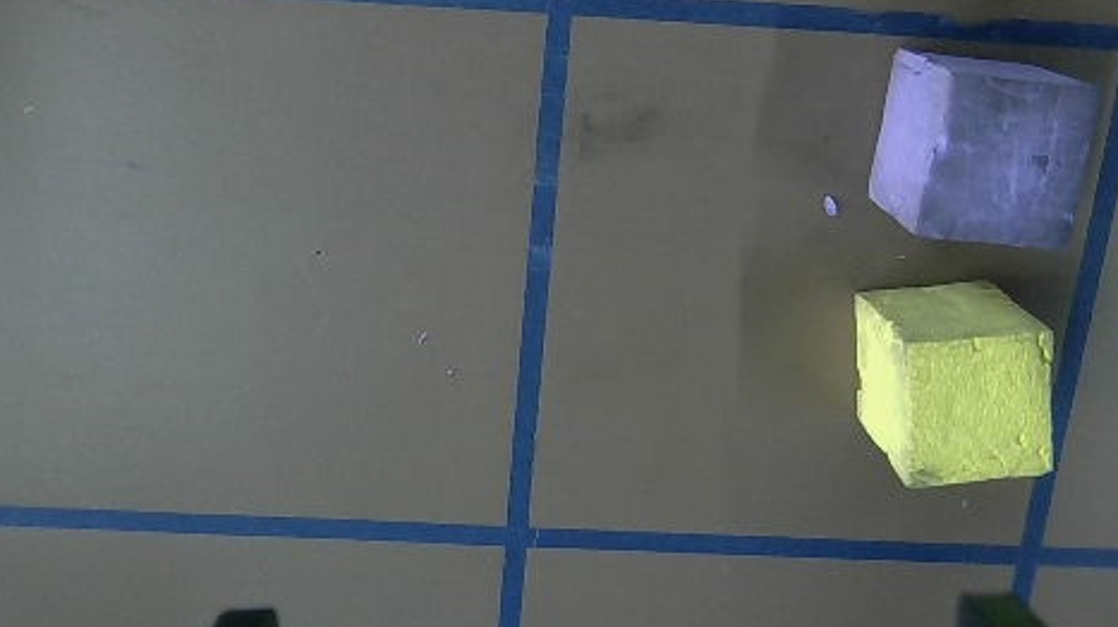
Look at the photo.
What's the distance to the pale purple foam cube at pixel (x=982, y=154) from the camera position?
In camera coordinates, the pale purple foam cube at pixel (x=982, y=154) has a depth of 40.0cm.
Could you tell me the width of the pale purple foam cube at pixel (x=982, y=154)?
From the image, the width of the pale purple foam cube at pixel (x=982, y=154) is estimated at 7.5cm.
